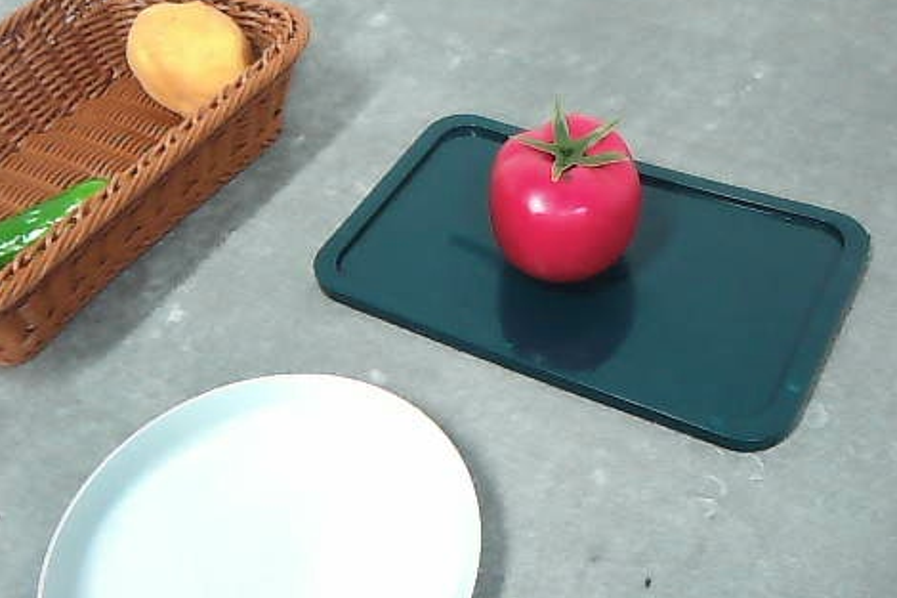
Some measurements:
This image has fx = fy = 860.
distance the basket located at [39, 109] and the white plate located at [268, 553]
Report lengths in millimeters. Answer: Best guess: 372 mm.
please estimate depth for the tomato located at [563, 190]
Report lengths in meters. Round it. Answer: I'd say 0.41 m.
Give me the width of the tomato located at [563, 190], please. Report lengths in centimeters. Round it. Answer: About 7 cm, judging by the image.
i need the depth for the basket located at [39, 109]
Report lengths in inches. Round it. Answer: 22 in.
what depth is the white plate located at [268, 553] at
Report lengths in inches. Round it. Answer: Close to 15 in.
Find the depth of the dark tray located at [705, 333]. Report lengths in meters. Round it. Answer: The dark tray located at [705, 333] sits about 0.43 m away.
